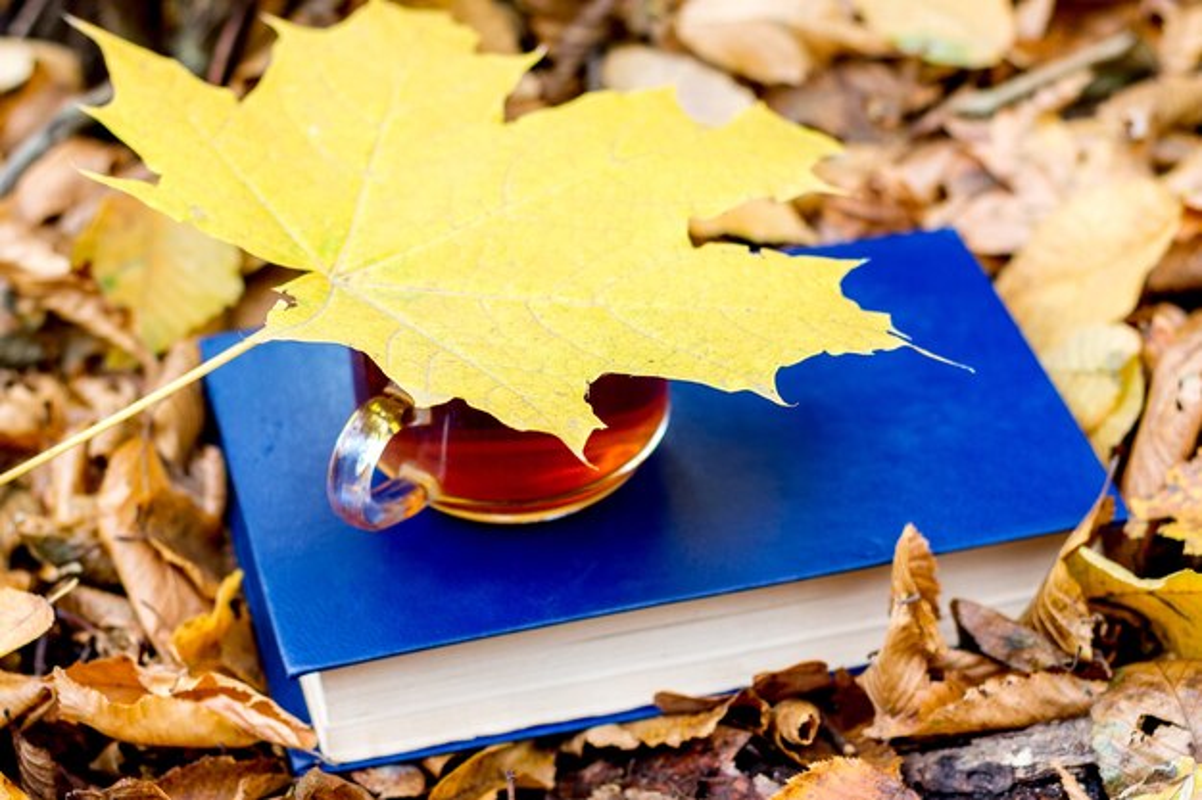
Question: What is the depth value of the glass teacup at [484, 457]?
Options: 28.5 cm | 58.2 cm
Answer: 58.2 cm

Question: camera to the thin stick at [1041, 75] distance pls
Options: 86.0 cm | 131.3 cm | 200.4 cm | 56.4 cm
Answer: 86.0 cm

Question: The cup handle at [365, 463] is how far from the camera?
Options: 94.6 cm | 57.0 cm | 34.3 cm
Answer: 57.0 cm

Question: How far from the camera would you say the crumpled dry leaf at [171, 706] is?
Options: 58.4 cm | 29.4 cm
Answer: 58.4 cm

Question: How much distance separates the camera from the blue book cover at [680, 494]?
Options: 96.1 cm | 62.8 cm | 26.8 cm | 41.1 cm
Answer: 62.8 cm

Question: From where this photo was taken, how far away is the spot at [957, 593]?
Options: 10.2 cm | 63.4 cm | 18.7 cm | 34.4 cm
Answer: 63.4 cm

Question: Could you estimate how far the spot at [782, 16] is from the camera?
Options: 86.3 cm | 51.1 cm
Answer: 86.3 cm

Question: Let me check the distance from the blue book cover at [680, 494] to the spot at [342, 300].
Options: 18.7 cm | 30.6 cm | 11.4 cm
Answer: 11.4 cm

